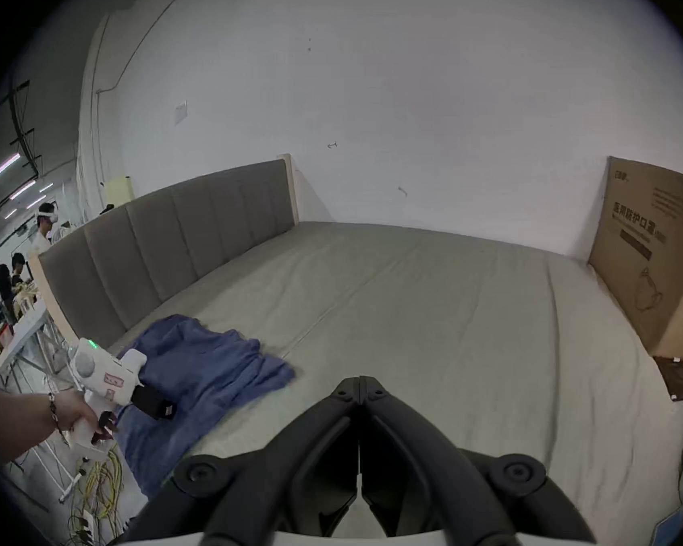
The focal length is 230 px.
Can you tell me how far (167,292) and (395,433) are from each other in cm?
84.4

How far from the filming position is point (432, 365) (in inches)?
13.78

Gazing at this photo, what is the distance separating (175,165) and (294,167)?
1.460 m

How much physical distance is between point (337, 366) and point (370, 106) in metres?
0.996

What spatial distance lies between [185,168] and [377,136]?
66.99 inches

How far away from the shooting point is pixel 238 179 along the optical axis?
852 mm

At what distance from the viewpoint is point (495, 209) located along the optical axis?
0.780 m

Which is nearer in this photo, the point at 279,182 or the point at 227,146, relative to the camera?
the point at 279,182

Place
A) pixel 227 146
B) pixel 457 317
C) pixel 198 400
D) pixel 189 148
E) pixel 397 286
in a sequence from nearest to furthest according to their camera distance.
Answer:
pixel 198 400 < pixel 457 317 < pixel 397 286 < pixel 227 146 < pixel 189 148

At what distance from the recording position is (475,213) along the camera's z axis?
2.724 ft

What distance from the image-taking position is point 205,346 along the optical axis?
0.438 metres

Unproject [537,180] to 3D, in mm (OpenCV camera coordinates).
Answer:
(764, -385, 633)

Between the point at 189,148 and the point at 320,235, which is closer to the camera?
the point at 320,235

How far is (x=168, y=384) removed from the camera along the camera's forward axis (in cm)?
33.2

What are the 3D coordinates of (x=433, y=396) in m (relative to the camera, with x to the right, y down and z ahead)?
(0.139, 0.187, 0.297)

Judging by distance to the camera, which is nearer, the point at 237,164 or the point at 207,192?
the point at 207,192

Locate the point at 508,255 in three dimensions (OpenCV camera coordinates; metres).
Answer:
(0.610, -0.073, 0.690)

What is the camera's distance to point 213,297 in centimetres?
61.8

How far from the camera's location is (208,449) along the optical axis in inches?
9.38

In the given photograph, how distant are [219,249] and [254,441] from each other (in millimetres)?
745

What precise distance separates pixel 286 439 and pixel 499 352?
432 mm

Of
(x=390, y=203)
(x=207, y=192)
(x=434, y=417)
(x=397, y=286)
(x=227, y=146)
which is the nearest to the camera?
(x=434, y=417)

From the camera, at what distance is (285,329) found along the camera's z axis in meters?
0.472
